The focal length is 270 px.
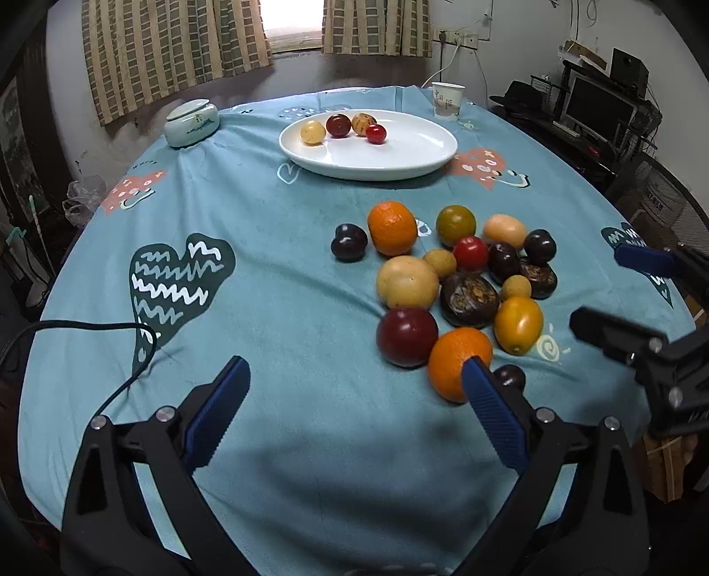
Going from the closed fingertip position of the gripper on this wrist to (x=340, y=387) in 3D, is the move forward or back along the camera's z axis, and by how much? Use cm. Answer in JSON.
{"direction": "forward", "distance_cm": 3.2}

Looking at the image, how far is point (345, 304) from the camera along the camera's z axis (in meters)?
0.203

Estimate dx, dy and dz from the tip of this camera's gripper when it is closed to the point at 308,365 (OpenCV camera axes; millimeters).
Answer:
(-30, 21, 42)

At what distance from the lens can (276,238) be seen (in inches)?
9.92

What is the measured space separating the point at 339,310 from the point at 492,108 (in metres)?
1.563

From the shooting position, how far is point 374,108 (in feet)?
1.711

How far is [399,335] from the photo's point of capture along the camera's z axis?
15.5 cm

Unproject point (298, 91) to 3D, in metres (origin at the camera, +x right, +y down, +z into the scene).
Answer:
(-0.247, -0.841, 0.981)

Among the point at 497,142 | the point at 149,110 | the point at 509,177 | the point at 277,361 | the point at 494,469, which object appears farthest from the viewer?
the point at 149,110

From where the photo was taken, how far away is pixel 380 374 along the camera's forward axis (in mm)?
168

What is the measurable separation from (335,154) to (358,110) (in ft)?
0.494

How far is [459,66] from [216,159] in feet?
4.174

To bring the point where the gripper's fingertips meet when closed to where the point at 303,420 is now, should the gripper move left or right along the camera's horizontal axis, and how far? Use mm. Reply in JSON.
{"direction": "left", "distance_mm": 31}

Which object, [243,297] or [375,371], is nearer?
[375,371]

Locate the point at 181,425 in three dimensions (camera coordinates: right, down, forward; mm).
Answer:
(-52, 44, 62)

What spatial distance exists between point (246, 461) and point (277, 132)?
0.504 metres

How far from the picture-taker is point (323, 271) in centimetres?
22.2

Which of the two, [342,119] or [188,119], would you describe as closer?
[342,119]

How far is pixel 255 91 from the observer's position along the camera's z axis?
93.0 centimetres

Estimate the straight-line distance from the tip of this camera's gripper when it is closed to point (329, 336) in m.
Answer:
0.059

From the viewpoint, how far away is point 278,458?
0.131 m

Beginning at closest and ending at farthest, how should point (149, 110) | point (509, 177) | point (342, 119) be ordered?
1. point (509, 177)
2. point (342, 119)
3. point (149, 110)

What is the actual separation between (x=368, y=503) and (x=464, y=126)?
598 mm

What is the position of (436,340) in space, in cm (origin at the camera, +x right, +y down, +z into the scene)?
(5.0, 3.6, 15.8)

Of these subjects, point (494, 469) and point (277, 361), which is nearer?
point (494, 469)

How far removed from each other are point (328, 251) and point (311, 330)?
0.265 ft

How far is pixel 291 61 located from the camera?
2.825 ft
